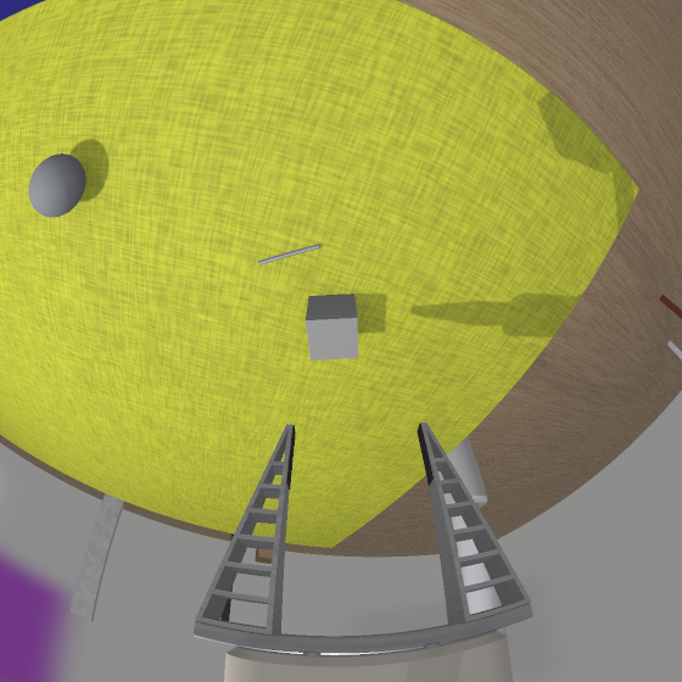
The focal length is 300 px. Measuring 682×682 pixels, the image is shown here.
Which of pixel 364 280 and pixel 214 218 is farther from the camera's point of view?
pixel 364 280

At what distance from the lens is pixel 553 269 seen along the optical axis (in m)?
0.199

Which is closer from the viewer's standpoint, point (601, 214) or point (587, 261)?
point (601, 214)

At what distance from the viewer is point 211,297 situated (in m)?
0.210

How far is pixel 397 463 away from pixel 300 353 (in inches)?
8.24

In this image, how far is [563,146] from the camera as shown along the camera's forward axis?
0.140 m

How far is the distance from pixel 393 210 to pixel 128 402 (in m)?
0.336

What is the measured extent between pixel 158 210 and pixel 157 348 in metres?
0.127

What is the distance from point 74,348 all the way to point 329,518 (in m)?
0.467

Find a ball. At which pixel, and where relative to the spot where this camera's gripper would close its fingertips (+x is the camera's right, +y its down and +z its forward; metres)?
(57, 185), offset (-0.187, -0.139, -0.022)

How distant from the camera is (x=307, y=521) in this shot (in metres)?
0.481

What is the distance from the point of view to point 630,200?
0.154m

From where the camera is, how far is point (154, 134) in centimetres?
13.5

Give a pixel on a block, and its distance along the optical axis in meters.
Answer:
[331, 326], 0.190 meters

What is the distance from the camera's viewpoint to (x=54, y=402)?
0.291 meters

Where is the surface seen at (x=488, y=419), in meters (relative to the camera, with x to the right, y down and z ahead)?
(0.964, 0.512, 1.753)

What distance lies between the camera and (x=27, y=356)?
239 millimetres

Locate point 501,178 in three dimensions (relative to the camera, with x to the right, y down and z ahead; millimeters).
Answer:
(106, -108, 160)

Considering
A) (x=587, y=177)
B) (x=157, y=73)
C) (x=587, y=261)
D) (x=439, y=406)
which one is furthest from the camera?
(x=439, y=406)
